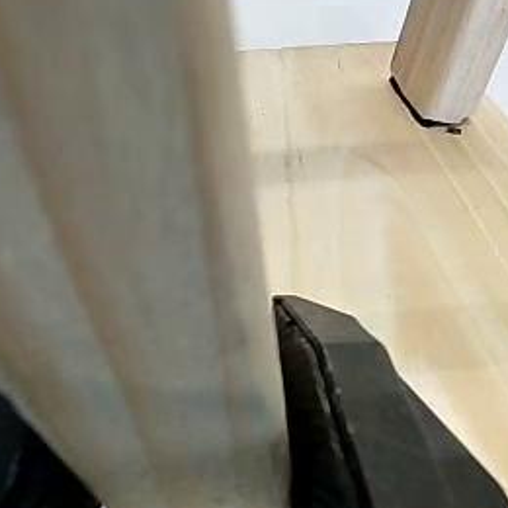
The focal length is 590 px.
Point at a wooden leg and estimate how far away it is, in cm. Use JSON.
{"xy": [458, 22], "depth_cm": 24.0}
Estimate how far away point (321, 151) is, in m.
0.239
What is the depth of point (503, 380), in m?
0.153
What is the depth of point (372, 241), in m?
0.196
